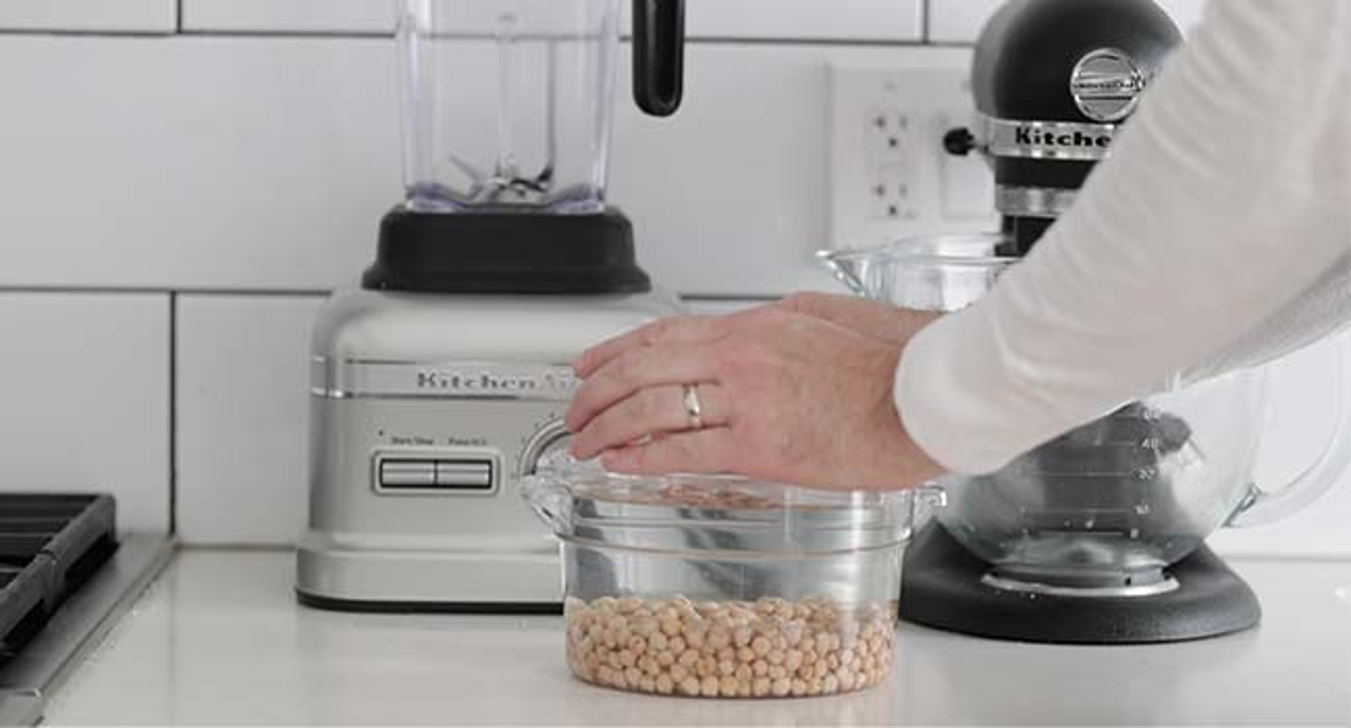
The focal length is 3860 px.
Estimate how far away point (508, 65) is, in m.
2.448
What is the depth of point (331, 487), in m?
2.297
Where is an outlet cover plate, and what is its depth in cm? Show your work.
Location: (903, 154)
Edge pixels: (886, 67), (915, 234)
Span in the image = √((915 − 886)² + (234 − 67)²) = 169 px
Real span ≈ 11.0 cm
Depth = focal length × real span ÷ span in the image = 3860 × 11.0 ÷ 169 = 251.2 cm
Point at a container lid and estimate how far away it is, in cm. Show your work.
Location: (718, 510)
Edge pixels: (526, 498), (925, 514)
Span in the image = √((925 − 526)² + (514 − 498)²) = 399 px
Real span ≈ 21.8 cm
Depth = focal length × real span ÷ span in the image = 3860 × 21.8 ÷ 399 = 210.9 cm
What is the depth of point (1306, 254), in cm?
172.4
